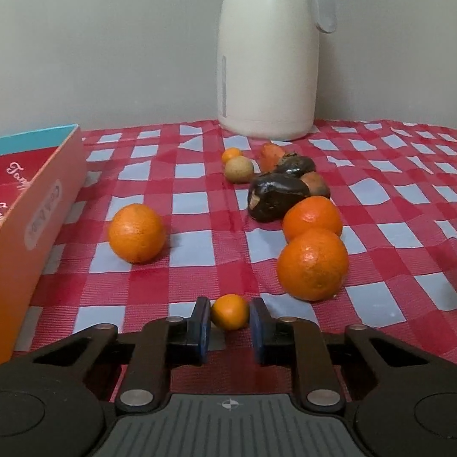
### Would you say the lone orange at column 136, row 232 is wider than 7 cm? Return a boolean.
False

### I'm trying to figure out if the big orange at column 312, row 264 or the cream thermos jug at column 267, row 58 is closer to the camera. Which?
The big orange.

### Pick the nearer of the open cardboard box at column 16, row 258 and the red checked tablecloth at column 401, row 275.
The open cardboard box.

### I'd like to know which is nearer the camera: the tiny orange fruit at column 229, row 311 or the lone orange at column 136, row 232.
The tiny orange fruit.

### What's the actual width across the big orange at column 312, row 264 (centimeters)?
~3.9 cm.

